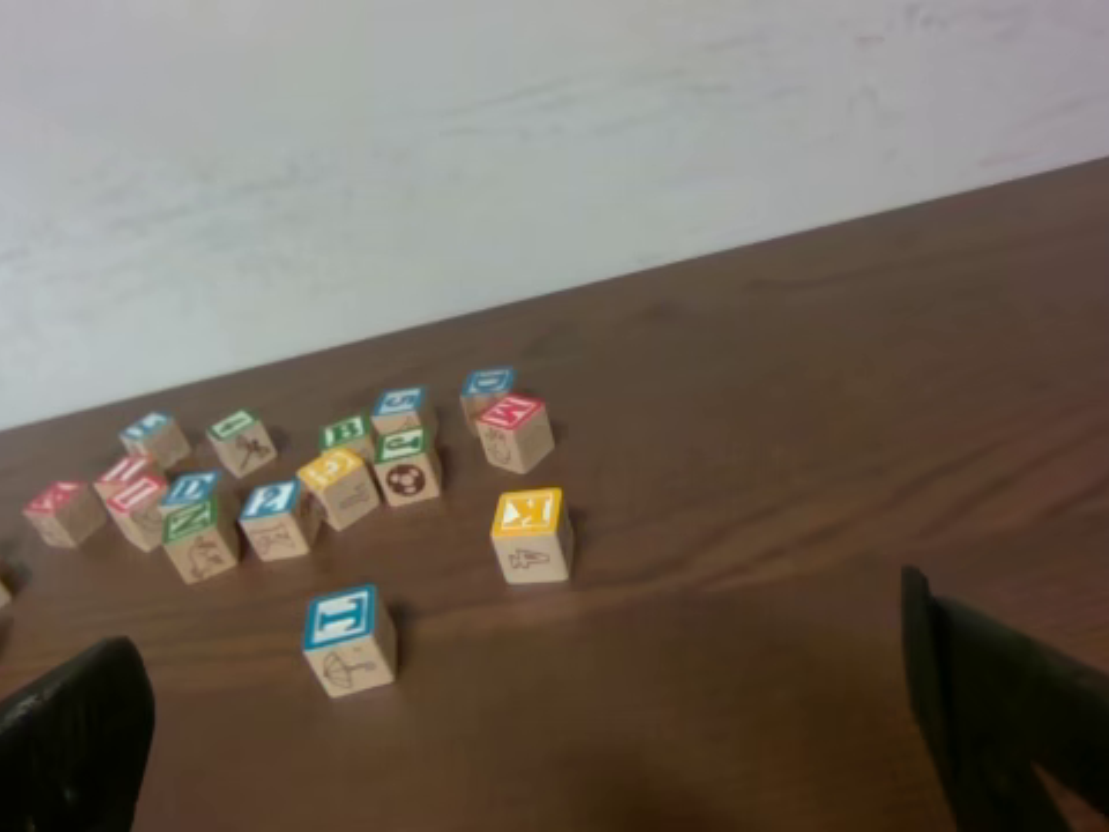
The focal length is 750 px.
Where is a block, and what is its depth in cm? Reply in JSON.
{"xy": [352, 648], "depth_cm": 30.1}
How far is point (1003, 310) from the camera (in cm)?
43.9
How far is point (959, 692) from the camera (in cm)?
8.3
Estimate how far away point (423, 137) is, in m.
0.558
